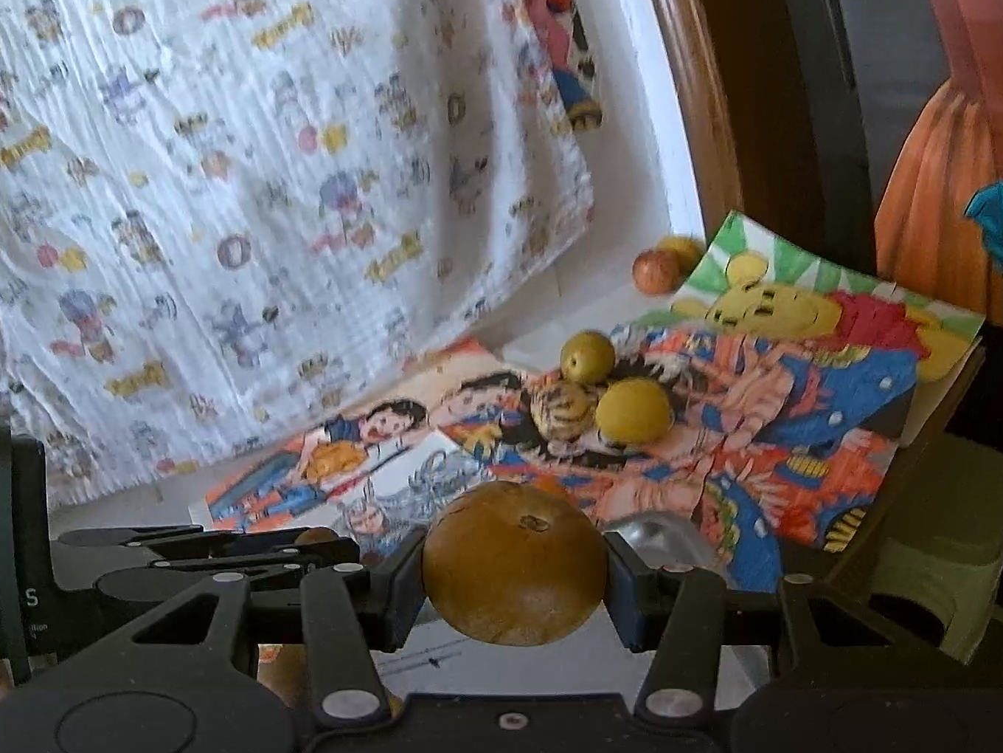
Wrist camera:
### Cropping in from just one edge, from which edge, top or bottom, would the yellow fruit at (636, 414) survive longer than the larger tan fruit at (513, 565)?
bottom

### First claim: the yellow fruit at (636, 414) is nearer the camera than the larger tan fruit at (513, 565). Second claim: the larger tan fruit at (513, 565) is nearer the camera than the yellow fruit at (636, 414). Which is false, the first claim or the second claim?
the first claim

